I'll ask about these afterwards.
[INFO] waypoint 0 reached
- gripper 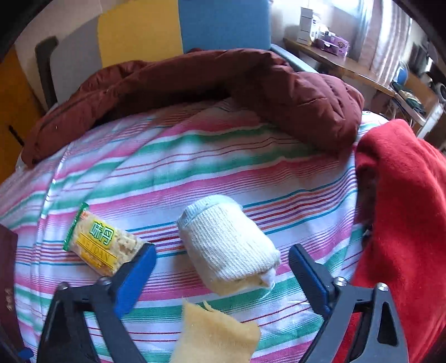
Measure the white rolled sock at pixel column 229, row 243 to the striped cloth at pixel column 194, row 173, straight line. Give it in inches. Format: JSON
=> {"result_in": 3.8}
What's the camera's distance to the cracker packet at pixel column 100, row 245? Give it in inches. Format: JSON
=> {"result_in": 4.8}
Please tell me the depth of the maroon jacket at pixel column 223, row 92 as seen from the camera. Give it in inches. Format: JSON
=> {"result_in": 9.0}
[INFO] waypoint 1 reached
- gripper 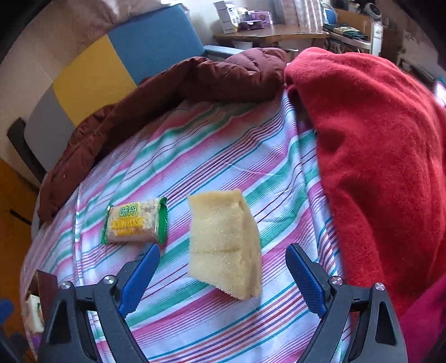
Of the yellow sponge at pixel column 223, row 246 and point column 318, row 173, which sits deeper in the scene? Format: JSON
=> {"result": "point column 318, row 173"}
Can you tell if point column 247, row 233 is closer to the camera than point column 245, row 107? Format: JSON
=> {"result": true}
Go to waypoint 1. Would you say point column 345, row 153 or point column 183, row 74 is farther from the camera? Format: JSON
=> {"result": "point column 183, row 74"}
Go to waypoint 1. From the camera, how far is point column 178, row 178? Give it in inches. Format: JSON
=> {"result_in": 8.8}
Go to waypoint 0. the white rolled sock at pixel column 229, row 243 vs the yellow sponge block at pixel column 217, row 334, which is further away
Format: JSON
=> {"result": "white rolled sock"}
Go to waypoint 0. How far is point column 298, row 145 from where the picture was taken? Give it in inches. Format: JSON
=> {"result_in": 7.7}
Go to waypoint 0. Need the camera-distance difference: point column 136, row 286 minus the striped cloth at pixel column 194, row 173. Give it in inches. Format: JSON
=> {"result_in": -4.1}
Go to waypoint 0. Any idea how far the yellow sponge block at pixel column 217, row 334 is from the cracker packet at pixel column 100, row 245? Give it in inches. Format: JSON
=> {"result_in": 4.9}
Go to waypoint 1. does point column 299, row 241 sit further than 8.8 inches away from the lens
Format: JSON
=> {"result": false}
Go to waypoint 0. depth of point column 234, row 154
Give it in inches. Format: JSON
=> {"result_in": 7.5}
